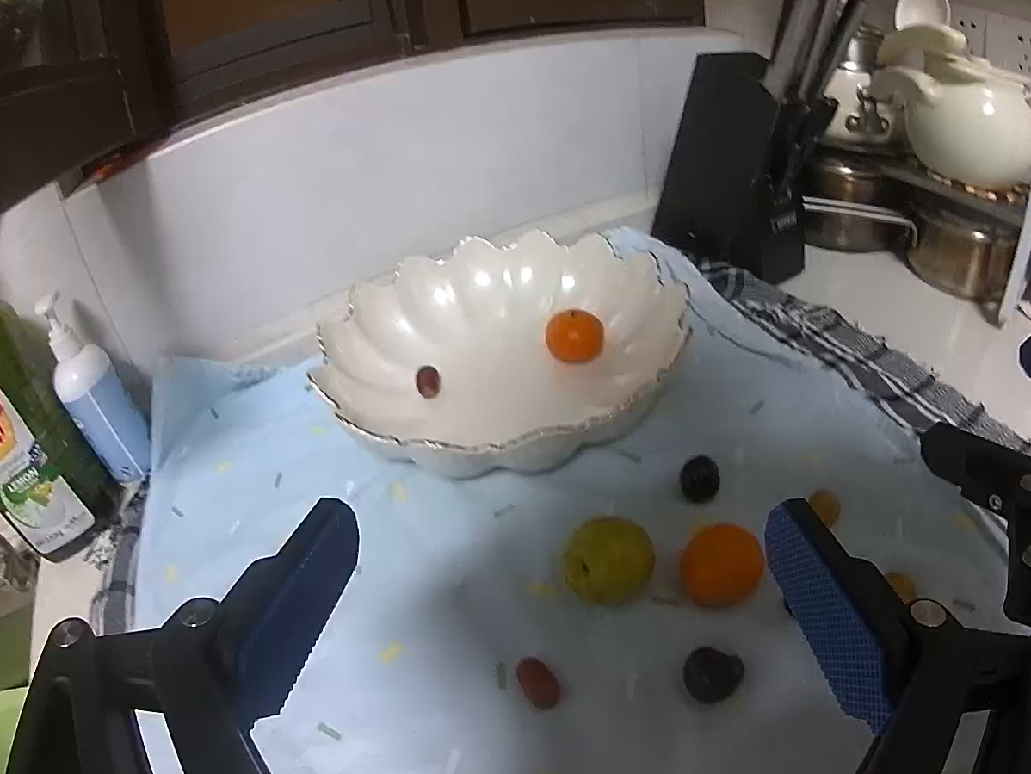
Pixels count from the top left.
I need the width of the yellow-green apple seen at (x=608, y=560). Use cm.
Roughly 4.9 cm
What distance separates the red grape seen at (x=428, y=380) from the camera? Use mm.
Roughly 411 mm
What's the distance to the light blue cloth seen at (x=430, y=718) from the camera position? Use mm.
Roughly 213 mm
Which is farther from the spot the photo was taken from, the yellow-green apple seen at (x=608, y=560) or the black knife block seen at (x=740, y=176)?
The black knife block
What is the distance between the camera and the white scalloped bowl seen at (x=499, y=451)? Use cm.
Roughly 28.8 cm
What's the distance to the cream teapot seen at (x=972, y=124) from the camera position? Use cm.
Roughly 35.6 cm
